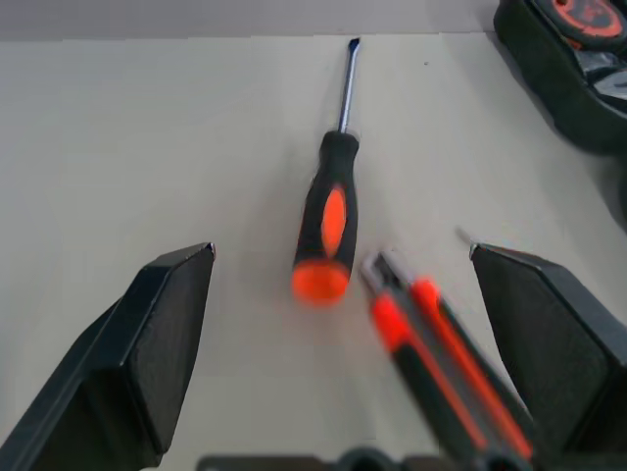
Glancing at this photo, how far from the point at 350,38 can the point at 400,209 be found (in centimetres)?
12.6

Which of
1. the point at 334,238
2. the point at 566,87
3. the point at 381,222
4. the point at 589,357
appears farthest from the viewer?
the point at 566,87

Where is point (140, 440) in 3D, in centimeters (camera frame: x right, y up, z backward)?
(-3.0, -3.5, -6.6)

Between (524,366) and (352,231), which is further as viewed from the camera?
(352,231)

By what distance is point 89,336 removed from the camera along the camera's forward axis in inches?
2.46

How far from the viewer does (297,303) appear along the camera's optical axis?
6.01 inches

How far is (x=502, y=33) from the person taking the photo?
255mm

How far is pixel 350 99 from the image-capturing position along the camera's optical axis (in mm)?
214

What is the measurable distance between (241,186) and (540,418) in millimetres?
141

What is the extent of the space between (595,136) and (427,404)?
0.606 feet

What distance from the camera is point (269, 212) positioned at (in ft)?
0.566

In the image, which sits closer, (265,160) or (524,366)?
(524,366)

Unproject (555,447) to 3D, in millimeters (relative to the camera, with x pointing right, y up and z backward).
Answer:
(43, -37, -67)

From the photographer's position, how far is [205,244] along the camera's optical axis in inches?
3.99

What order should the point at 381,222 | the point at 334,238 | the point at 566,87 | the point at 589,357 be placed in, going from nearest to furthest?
the point at 589,357
the point at 334,238
the point at 381,222
the point at 566,87

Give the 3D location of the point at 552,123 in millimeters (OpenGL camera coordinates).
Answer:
(145, 69, -233)

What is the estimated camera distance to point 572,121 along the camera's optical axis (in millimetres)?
221

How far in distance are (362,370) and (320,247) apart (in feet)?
0.159

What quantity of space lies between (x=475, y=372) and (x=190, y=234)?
12.2cm

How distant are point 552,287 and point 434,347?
0.080 m

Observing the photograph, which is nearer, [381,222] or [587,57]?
[381,222]

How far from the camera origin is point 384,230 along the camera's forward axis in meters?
0.177

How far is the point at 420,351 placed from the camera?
0.468 feet
